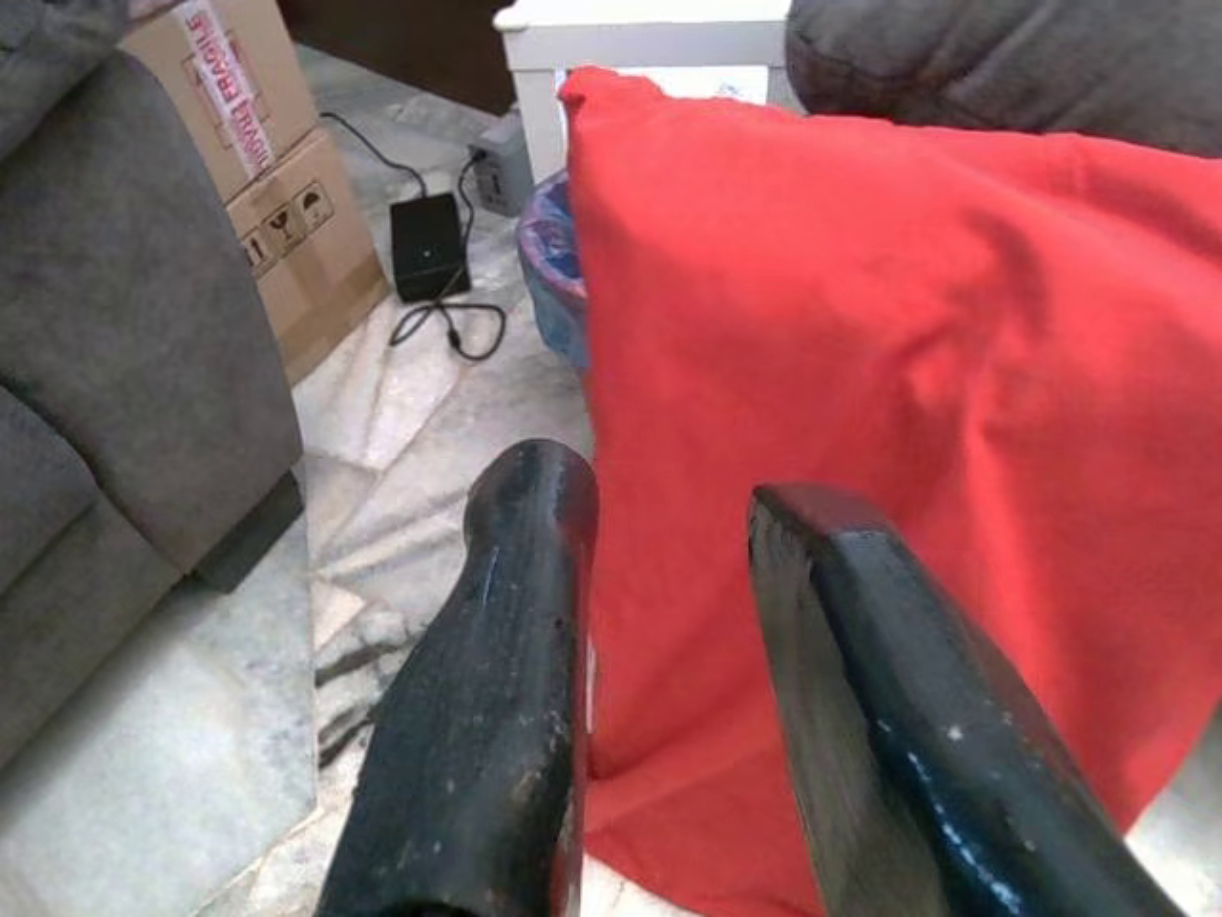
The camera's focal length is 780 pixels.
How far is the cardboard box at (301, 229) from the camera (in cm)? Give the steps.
True size ≈ 22.3 cm
Opposite edges: (277, 164), (341, 338)
Size in pixels = √((341 - 277)² + (338 - 164)²) = 185 px
Depth = focal length × true size / size in pixels = 780 × 22.3 / 185 = 94.0 cm
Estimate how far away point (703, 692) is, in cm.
42.2
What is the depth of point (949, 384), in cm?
27.5
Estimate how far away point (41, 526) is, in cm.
54.3
